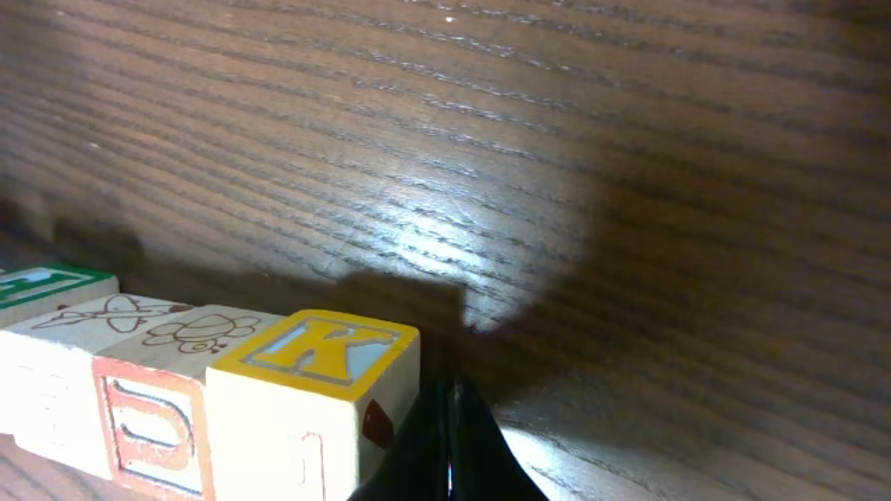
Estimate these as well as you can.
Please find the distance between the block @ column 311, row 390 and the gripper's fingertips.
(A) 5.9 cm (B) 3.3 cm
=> B
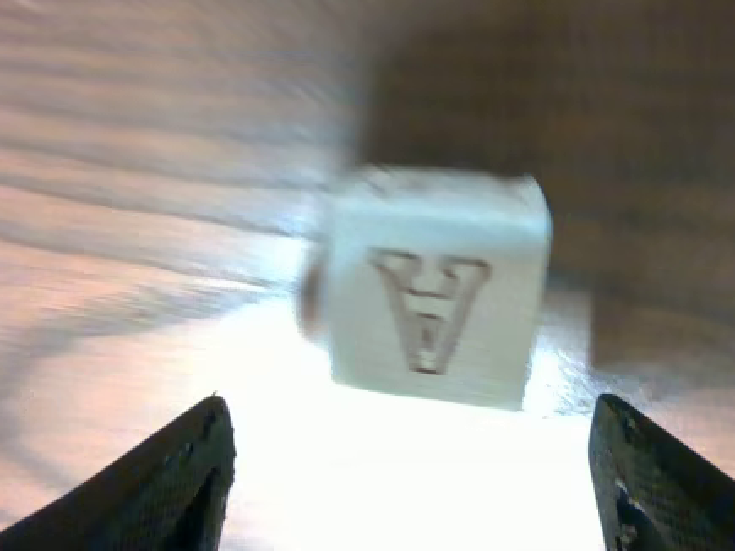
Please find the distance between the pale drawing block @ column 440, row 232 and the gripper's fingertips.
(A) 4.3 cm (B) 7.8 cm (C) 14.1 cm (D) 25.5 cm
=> A
